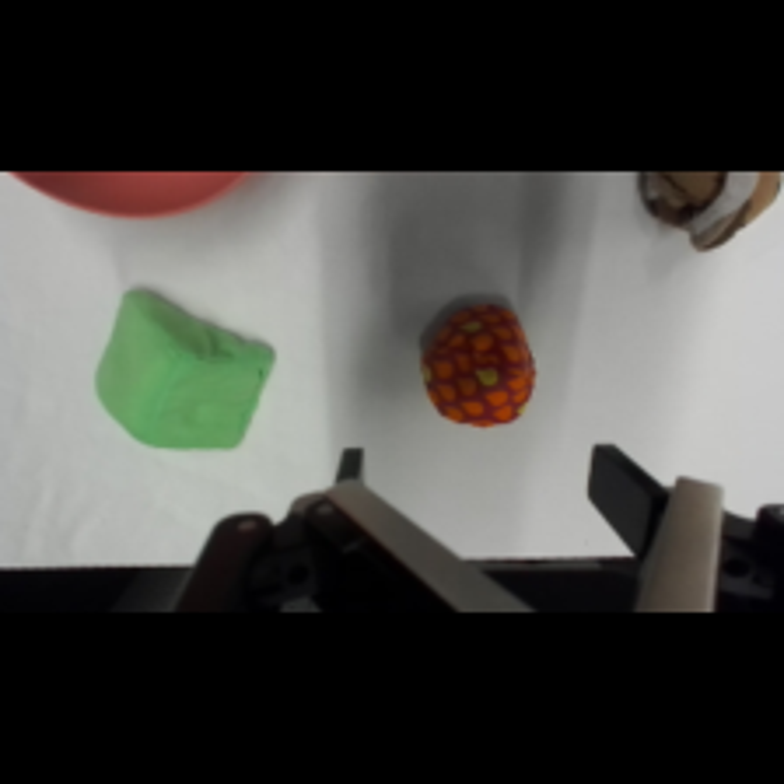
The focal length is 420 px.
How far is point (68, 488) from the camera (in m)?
0.320
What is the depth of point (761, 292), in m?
0.268
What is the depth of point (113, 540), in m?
0.338
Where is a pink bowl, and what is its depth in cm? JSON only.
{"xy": [124, 194], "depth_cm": 21.0}
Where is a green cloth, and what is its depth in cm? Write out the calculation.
Position in the image: (173, 379)
Opposite edges: (150, 441), (202, 326)
Apparent size = √((202 − 150)² + (441 − 326)²) = 126 px
True size ≈ 7.7 cm
Distance = focal length × true size ÷ apparent size = 420 × 7.7 ÷ 126 = 25.7 cm
